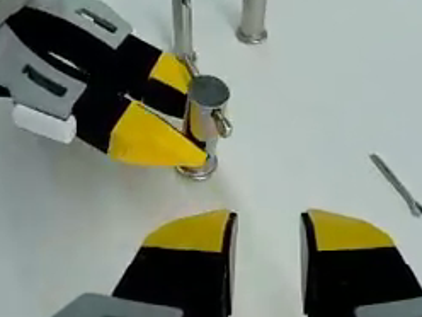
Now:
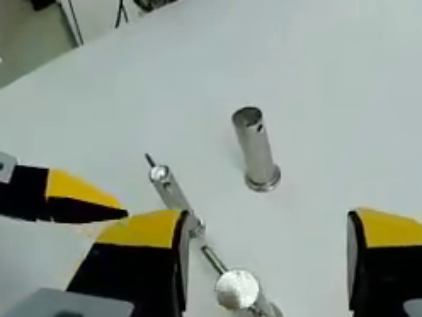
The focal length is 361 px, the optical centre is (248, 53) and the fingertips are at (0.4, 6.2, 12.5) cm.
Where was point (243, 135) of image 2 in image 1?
out of view
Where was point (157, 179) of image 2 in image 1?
out of view
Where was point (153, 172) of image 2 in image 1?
out of view
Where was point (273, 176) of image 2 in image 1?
[260, 34]
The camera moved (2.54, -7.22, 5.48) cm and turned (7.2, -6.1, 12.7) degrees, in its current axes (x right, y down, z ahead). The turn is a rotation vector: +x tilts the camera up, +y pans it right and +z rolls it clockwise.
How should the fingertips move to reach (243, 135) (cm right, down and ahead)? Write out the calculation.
Same point in image 1: out of view, so can't triangulate
Estimated depth: about 22.0 cm
Right of the camera = (x - centre x) * depth / focal length = (243 - 248) * 22.0 / 361 = -0.3 cm
Down from the camera = (y - centre y) * depth / focal length = (135 - 53) * 22.0 / 361 = 5.0 cm
From the fingertips = (right, down, depth) - fingertips = (-0.3, 5.0, 22.0) - (0.4, 6.2, 12.5) = (-0.7, -1.2, 9.5) cm
Between the fingers? no
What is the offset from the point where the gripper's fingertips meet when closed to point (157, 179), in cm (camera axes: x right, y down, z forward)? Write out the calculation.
Same point in image 1: out of view, so can't triangulate
Estimated depth: about 18.9 cm
Right of the camera: about -5.1 cm
Down from the camera: about 7.0 cm
From the fingertips = (right, down, depth) - fingertips = (-5.1, 7.0, 18.9) - (0.4, 6.2, 12.5) = (-5.5, 0.8, 6.4) cm
Between the fingers? no
